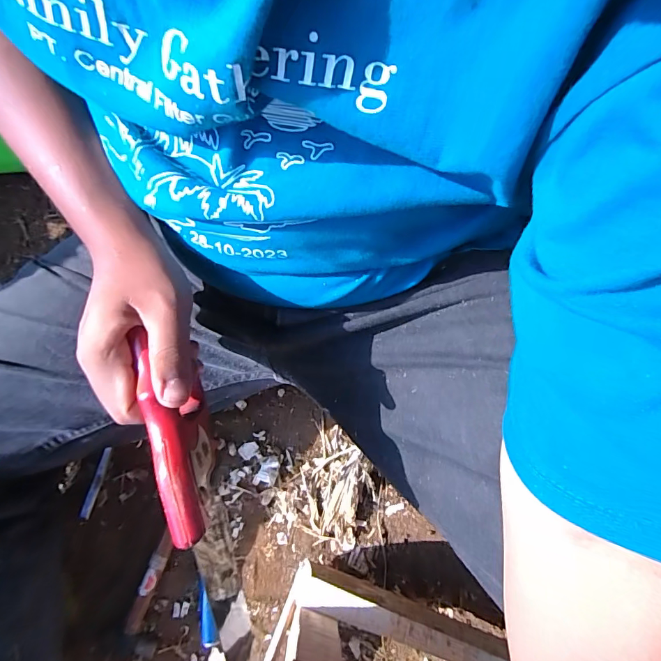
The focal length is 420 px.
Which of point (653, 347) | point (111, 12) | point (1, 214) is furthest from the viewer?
point (1, 214)

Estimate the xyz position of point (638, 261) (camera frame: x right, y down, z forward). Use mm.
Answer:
(80, -18, 108)

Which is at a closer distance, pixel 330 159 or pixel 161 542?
pixel 330 159

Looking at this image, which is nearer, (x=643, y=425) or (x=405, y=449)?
(x=643, y=425)

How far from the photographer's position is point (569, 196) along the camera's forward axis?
132 millimetres

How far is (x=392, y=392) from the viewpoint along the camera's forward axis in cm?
33.2

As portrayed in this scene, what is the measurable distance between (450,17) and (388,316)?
0.659 feet

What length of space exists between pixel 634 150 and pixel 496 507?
238mm

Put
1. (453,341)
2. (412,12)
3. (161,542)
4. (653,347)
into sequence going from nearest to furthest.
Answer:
(653,347)
(412,12)
(453,341)
(161,542)

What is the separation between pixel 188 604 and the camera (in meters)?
0.50

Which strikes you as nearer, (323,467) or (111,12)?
(111,12)

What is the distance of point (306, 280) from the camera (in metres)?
0.28

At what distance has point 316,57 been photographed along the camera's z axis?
16.3 cm

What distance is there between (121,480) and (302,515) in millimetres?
231

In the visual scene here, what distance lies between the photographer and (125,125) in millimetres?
232

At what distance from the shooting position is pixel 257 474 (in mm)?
515

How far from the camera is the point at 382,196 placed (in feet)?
0.73

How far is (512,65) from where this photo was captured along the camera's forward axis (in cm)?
13.0

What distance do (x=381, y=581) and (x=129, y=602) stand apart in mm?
293

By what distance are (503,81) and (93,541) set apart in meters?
0.62

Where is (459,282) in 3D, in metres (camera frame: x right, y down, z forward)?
(0.096, -0.036, 0.310)

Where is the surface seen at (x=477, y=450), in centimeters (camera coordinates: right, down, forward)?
(10.0, 8.2, 28.4)

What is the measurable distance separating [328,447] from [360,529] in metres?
0.10
